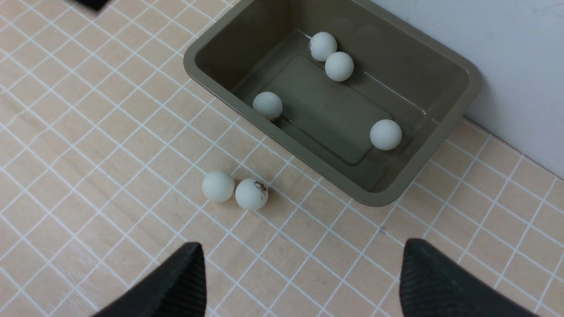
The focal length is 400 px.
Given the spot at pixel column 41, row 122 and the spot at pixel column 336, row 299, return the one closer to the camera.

The spot at pixel column 336, row 299

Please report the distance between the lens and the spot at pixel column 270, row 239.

Approximately 0.490 m

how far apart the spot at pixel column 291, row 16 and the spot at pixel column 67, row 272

Approximately 0.454 m

